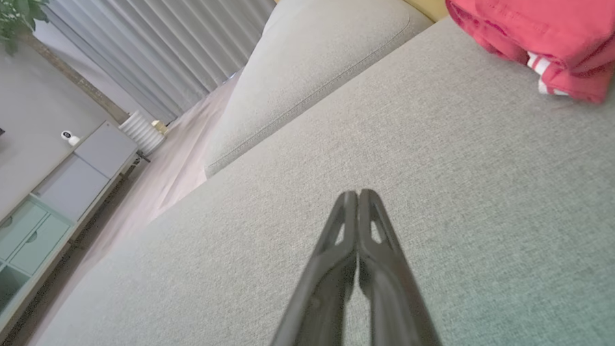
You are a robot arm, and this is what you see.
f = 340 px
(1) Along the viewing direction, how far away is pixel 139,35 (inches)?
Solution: About 145.1 in from the camera.
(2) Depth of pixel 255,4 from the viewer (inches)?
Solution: Maybe 136.7 in.
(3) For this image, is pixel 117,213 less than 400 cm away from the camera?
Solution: Yes.
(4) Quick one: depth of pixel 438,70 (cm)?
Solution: 27.8 cm from the camera.
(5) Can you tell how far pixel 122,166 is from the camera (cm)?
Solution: 300.3 cm or so.
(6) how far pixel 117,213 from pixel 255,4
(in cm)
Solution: Approximately 231.4 cm.
